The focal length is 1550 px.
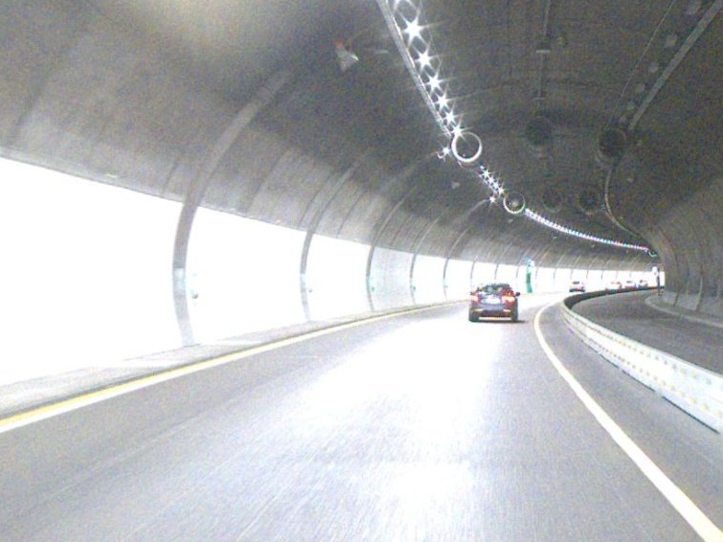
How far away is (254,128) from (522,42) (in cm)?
1166

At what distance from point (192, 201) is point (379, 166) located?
25179 millimetres

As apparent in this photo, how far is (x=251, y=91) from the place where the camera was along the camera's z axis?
33.1m

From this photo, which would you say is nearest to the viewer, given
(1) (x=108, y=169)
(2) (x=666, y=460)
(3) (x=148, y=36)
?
(2) (x=666, y=460)

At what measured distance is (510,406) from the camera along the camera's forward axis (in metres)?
18.9

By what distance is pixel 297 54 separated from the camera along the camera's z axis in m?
33.6

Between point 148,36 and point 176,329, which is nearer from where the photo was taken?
point 148,36

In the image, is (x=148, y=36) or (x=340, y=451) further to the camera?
(x=148, y=36)

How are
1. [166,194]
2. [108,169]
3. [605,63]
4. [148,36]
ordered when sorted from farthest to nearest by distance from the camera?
1. [605,63]
2. [166,194]
3. [108,169]
4. [148,36]

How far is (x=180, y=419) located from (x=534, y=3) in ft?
78.8

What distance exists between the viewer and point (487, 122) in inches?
2544

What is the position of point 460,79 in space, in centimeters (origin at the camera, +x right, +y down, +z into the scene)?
(323, -593, 5032)

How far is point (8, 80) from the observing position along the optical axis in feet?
66.9

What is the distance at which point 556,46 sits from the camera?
4229 centimetres

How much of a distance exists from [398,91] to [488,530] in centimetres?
3804

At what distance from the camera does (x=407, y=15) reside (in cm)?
3655

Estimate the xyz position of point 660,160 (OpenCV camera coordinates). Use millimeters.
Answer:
(13372, -4730, 68389)

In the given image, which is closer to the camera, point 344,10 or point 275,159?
point 344,10

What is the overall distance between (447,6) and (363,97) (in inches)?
297

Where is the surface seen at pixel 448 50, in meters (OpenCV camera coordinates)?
(2.44, -5.90, 43.34)

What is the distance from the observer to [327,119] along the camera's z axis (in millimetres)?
43234

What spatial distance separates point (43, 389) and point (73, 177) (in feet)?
17.9

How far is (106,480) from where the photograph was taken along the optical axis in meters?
11.9
